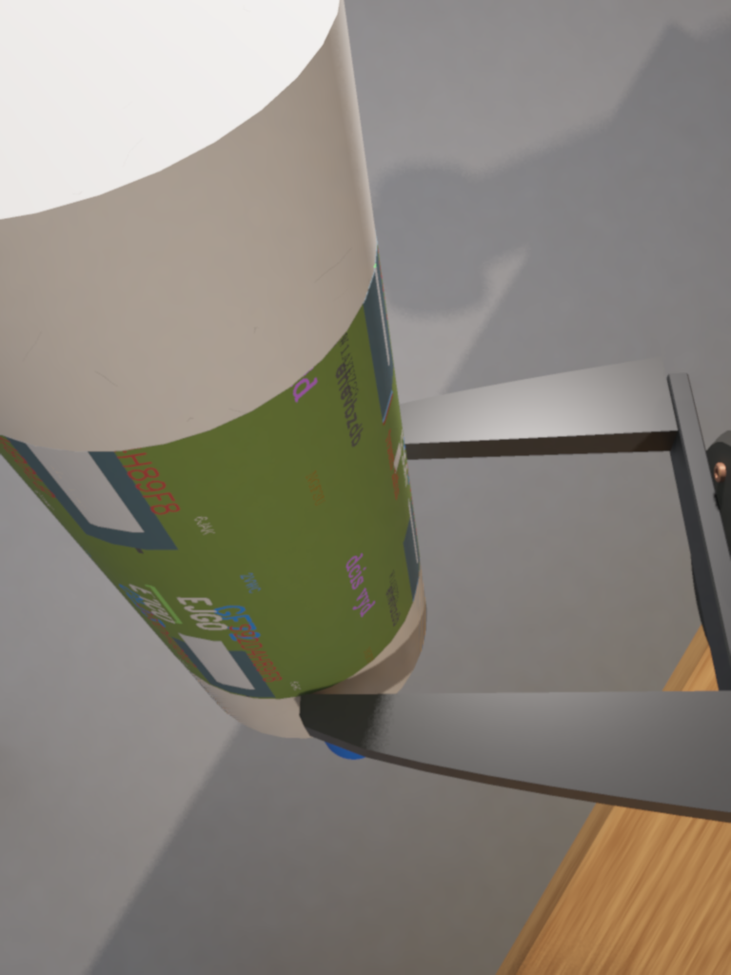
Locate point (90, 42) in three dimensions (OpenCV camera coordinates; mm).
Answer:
(-34, -55, 99)

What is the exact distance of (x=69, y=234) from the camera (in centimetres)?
8.5

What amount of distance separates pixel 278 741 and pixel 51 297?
1.38 meters

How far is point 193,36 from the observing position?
9.7 cm

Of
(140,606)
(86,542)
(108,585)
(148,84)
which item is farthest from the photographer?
(108,585)

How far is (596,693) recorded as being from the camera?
194 millimetres

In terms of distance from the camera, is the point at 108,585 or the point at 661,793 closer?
the point at 661,793

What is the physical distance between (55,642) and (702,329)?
1.25 metres

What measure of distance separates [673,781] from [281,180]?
15.5 cm

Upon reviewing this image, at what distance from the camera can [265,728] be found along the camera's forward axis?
0.23 meters

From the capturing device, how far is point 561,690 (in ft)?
4.55

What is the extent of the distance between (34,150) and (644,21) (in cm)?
167.0

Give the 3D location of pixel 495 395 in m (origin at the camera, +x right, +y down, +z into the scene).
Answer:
(0.040, -0.028, 0.247)

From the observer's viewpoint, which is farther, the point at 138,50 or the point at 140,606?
the point at 140,606

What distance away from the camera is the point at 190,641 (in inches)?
7.08

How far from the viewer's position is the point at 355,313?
12.4 centimetres

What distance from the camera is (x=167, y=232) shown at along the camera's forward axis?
0.09 m

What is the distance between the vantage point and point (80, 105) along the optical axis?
9.2 centimetres

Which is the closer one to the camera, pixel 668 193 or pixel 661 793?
pixel 661 793

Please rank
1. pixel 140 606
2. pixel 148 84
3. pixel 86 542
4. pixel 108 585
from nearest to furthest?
1. pixel 148 84
2. pixel 86 542
3. pixel 140 606
4. pixel 108 585

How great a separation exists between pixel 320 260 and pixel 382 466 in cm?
5.7

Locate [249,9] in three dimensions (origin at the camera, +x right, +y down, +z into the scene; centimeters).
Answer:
(-1.4, -5.8, 9.9)

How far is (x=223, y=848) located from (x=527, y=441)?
133.0 centimetres
